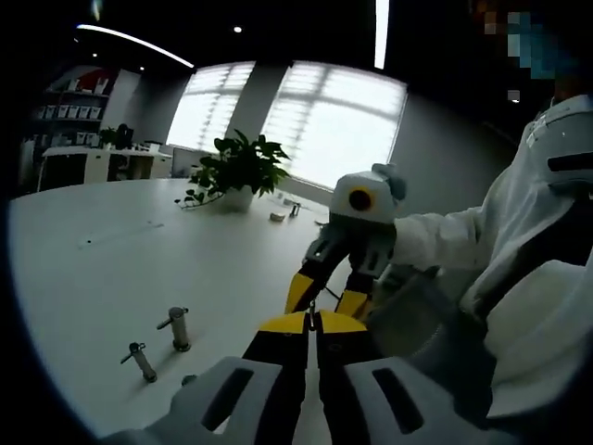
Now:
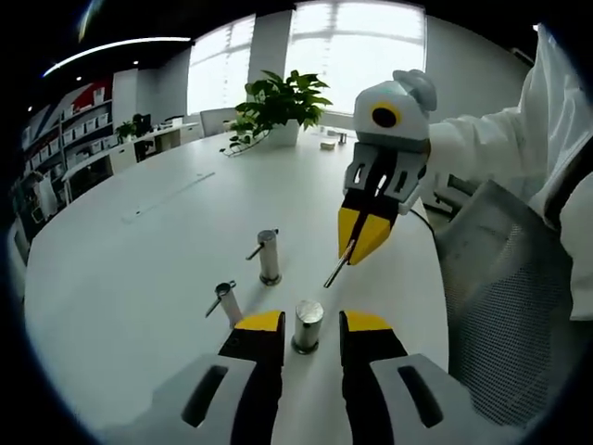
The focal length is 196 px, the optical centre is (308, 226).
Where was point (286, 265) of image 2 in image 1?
[200, 335]
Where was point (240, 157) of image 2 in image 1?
[192, 212]
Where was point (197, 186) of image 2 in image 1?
[144, 234]
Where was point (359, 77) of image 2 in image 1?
[329, 147]
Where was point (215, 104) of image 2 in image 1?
[191, 143]
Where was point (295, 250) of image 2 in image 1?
[209, 324]
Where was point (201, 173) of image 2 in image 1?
[152, 221]
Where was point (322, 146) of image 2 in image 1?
[272, 216]
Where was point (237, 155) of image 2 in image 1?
[190, 209]
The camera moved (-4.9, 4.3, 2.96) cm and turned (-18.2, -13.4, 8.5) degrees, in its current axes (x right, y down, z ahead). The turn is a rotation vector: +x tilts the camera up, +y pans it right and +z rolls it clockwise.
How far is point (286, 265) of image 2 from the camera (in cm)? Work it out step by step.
Same point in image 1: (200, 335)
Lens distortion: too large to triangulate
Depth ≈ 24.9 cm
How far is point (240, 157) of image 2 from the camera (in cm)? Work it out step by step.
Same point in image 1: (192, 212)
Lens distortion: too large to triangulate
Depth ≈ 65.4 cm
